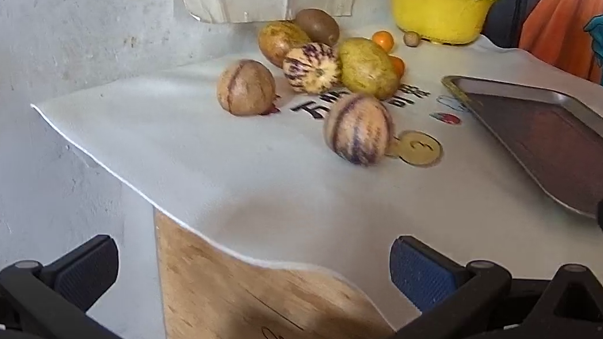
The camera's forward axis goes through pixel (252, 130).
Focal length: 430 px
What is the position of the brown striped melon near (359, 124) in millimeters, measured from the camera along the axes x right, y down, z forward?
Answer: (70, -8, 275)
